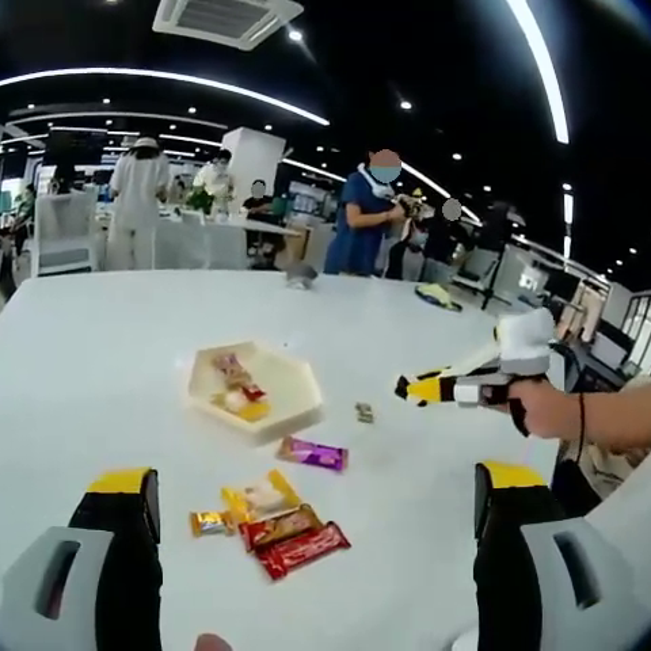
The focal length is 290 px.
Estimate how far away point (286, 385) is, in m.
0.470
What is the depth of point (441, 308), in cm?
136.9
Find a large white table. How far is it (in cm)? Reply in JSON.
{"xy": [113, 368], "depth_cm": 39.3}
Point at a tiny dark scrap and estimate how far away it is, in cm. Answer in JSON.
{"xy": [365, 411], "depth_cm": 46.6}
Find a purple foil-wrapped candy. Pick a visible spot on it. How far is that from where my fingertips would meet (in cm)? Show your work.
Where the fingertips would meet: pixel (305, 446), depth ~ 12.4 cm
Purple foil-wrapped candy: pixel (313, 452), depth ~ 34.2 cm
Forward = object depth - fingertip depth = 34.2 - 12.4 = 21.8 cm
Right of the fingertips ~ 0.6 cm
Down from the fingertips ~ 9.6 cm
Total distance = sqrt(forward**2 + right**2 + down**2) = sqrt(21.8**2 + 0.6**2 + 9.6**2) = 23.8 cm
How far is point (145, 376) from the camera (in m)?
0.405
